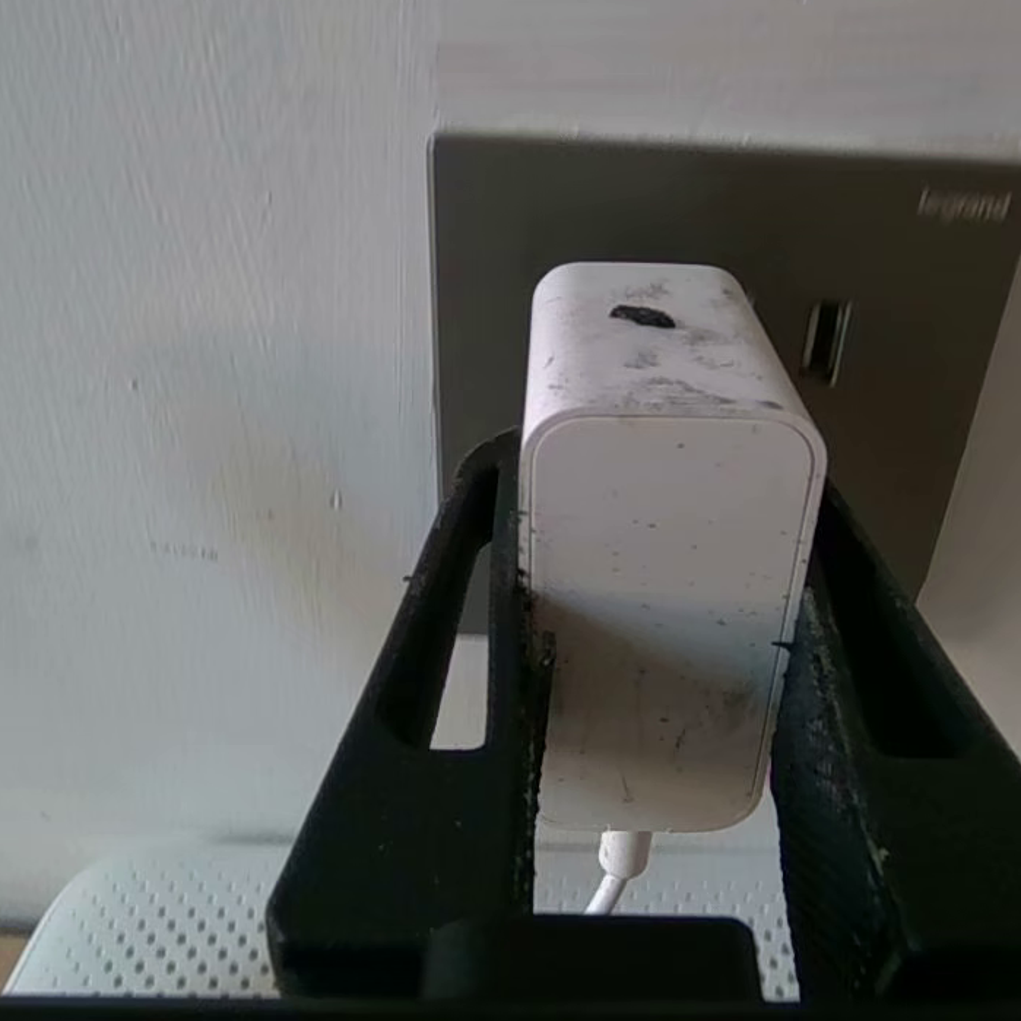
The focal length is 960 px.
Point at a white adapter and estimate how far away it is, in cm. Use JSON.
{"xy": [669, 460], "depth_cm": 9.4}
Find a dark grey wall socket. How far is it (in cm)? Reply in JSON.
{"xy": [865, 241], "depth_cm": 15.4}
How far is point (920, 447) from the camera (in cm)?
17.1
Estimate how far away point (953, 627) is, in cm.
19.6
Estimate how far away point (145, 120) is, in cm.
15.3
